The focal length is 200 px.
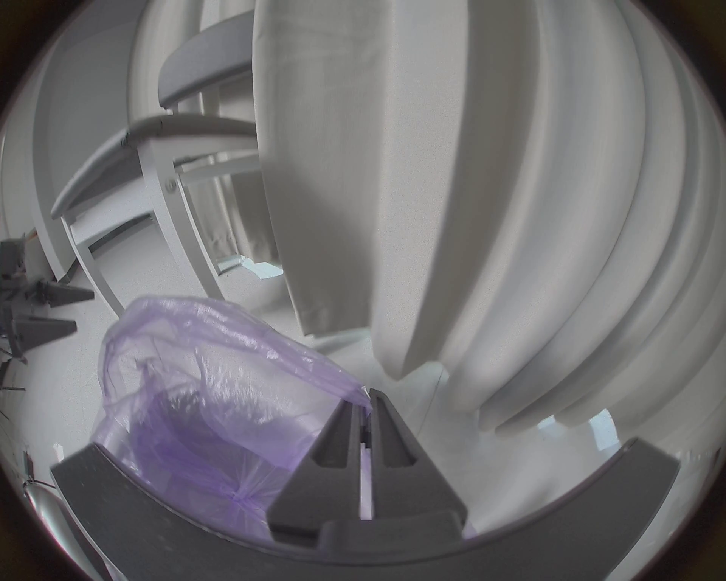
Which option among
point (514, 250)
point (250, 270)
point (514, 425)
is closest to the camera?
point (514, 250)

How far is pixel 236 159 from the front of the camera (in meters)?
0.369

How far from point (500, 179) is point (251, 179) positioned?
1.787 ft

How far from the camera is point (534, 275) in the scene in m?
0.140

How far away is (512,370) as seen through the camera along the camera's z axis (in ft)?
0.634

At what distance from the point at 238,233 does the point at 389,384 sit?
62.0 cm

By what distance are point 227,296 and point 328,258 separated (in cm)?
43.8

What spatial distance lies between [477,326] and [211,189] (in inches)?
32.22

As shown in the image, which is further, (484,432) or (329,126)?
(484,432)

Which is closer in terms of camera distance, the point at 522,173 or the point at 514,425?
the point at 522,173

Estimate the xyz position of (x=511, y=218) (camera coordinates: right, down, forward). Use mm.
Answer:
(154, -76, 165)

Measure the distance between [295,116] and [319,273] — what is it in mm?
236

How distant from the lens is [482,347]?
0.717 feet

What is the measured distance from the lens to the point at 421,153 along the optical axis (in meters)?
0.144

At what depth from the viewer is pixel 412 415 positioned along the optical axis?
12.72 inches

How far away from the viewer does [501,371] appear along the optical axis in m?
0.202

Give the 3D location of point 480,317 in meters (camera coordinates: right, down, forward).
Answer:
(0.159, 0.033, 0.237)

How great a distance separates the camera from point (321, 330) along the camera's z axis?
17.09 inches

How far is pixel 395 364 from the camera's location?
324 millimetres

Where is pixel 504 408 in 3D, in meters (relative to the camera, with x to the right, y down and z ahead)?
(0.209, 0.172, 0.222)

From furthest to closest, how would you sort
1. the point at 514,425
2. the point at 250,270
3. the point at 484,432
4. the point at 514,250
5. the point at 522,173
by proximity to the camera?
the point at 250,270
the point at 484,432
the point at 514,425
the point at 514,250
the point at 522,173

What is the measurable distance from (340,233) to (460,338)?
0.250 meters
